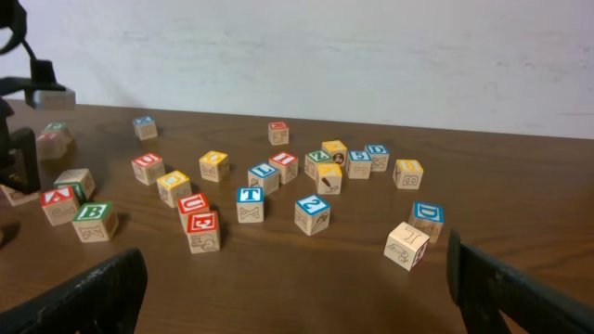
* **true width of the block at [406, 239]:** 0.037 metres.
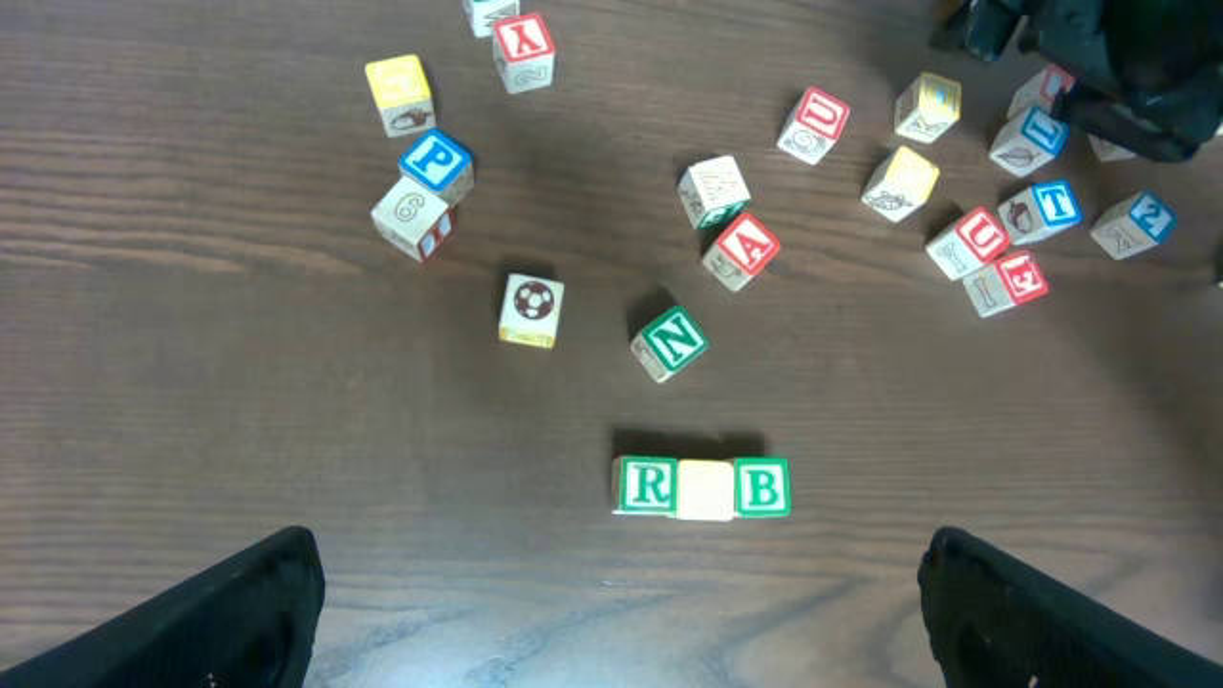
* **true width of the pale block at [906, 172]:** 0.037 metres.
